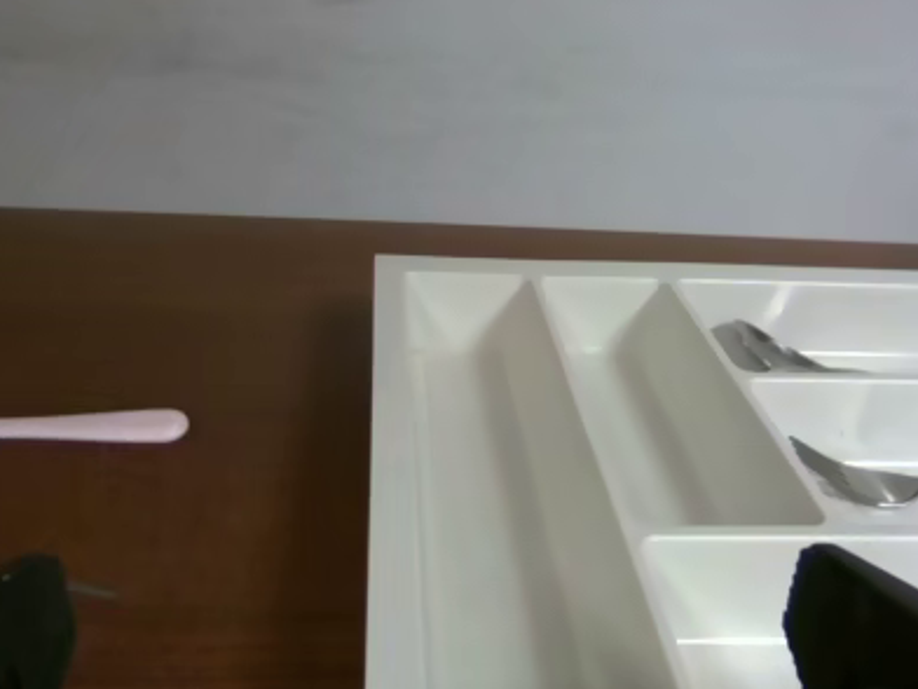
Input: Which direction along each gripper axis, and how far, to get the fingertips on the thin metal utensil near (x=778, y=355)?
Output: Go 20.4 centimeters right, 14.5 centimeters down and 32.6 centimeters forward.
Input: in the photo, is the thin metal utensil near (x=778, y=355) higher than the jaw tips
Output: Yes.
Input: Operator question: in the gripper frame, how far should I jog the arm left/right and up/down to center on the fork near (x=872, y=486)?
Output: Aligning the claw with the fork near (x=872, y=486) in the gripper's own frame takes 21.4 centimeters right and 16.3 centimeters down.
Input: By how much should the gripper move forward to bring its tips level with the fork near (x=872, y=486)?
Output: 22.5 centimeters ahead.
